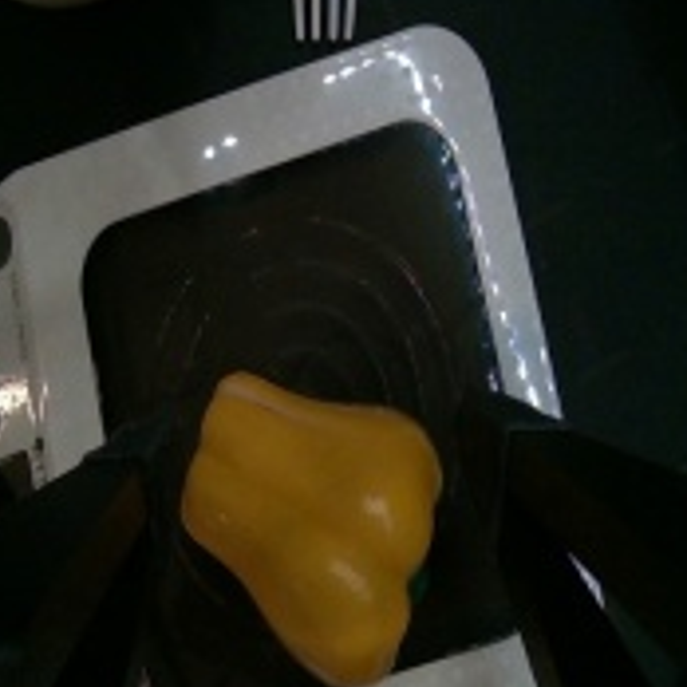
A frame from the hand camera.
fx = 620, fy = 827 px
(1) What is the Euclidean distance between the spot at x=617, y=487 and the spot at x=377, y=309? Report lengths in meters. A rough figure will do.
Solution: Estimated: 0.10 meters.
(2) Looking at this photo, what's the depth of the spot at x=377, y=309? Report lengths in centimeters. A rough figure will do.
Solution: 19 centimeters, roughly.
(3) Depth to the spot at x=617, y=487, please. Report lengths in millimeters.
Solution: 97 millimeters, roughly.
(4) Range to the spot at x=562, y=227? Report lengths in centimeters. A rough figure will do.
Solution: It's roughly 20 centimeters from the lens.
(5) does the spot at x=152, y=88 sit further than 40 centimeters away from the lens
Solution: No.
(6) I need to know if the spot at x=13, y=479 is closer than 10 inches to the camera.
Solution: Yes.
